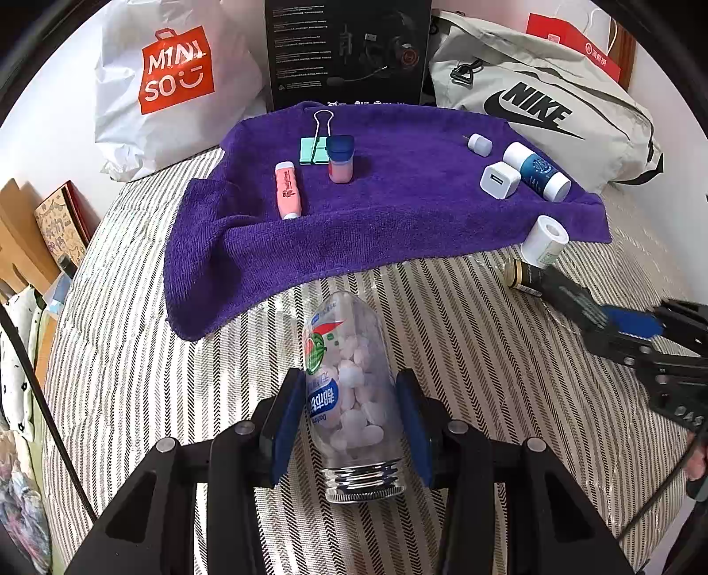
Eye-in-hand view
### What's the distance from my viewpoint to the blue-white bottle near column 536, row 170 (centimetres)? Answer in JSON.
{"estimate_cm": 20.0}

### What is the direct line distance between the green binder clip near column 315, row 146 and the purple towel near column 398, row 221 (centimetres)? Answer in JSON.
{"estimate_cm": 13.7}

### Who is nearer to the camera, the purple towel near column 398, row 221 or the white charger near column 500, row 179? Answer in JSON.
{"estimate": "purple towel"}

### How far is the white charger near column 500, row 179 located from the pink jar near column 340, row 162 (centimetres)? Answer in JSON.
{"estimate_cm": 13.7}

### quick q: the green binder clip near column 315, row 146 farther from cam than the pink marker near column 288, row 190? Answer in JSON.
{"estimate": true}

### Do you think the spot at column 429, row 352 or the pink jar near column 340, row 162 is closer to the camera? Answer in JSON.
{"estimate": "spot at column 429, row 352"}

